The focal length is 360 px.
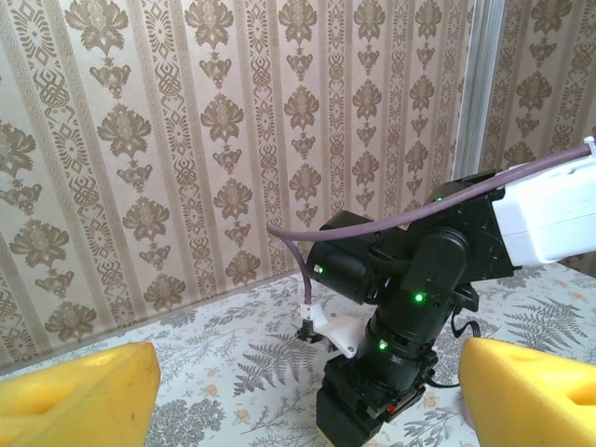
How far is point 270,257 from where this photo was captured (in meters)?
0.70

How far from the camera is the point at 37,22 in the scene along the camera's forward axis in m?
0.42

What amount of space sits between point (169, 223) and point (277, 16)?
1.196 feet

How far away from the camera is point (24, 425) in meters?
0.06

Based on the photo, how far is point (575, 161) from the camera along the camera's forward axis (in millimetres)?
215

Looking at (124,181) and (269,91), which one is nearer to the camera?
(124,181)

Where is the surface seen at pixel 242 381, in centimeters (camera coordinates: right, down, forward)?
(-7.6, 20.3, 46.6)

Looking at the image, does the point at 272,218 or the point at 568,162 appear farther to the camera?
the point at 272,218

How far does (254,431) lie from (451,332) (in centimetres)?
30.7

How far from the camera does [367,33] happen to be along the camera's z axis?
2.080ft

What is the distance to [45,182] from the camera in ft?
1.57

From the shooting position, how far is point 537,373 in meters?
0.07

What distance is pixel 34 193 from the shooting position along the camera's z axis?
18.79 inches

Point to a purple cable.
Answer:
[457, 197]

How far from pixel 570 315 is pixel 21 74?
819 mm

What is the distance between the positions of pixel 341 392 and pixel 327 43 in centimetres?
53.5

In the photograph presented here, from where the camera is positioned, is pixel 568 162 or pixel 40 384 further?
pixel 568 162

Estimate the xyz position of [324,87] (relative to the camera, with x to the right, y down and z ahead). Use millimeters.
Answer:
(41, -239, 631)
